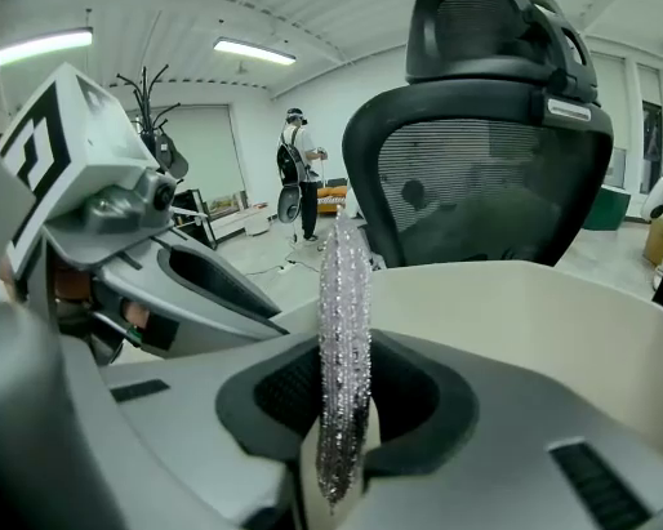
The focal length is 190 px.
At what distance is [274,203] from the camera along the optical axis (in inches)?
160.87

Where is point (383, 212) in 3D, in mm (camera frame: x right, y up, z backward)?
(65, 66, -231)

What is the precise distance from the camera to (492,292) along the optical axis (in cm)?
12.5

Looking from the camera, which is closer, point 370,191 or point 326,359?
point 326,359

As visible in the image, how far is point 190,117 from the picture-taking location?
8.122 ft

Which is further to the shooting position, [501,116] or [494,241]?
[494,241]

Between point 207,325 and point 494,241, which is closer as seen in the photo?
point 207,325

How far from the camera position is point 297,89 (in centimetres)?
296.2

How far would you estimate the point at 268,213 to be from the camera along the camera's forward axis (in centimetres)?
375.6

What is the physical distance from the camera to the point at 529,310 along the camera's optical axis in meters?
0.107

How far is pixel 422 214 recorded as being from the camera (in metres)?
0.240

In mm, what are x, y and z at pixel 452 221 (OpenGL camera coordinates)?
(178, 61, -249)

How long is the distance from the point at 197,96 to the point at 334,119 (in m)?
2.538

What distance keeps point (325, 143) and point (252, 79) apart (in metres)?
2.014

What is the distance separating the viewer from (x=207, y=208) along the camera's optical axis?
121.57 inches

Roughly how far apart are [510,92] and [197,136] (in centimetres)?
420.4

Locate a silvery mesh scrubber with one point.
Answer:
(341, 361)

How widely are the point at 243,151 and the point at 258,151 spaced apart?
35.1 centimetres
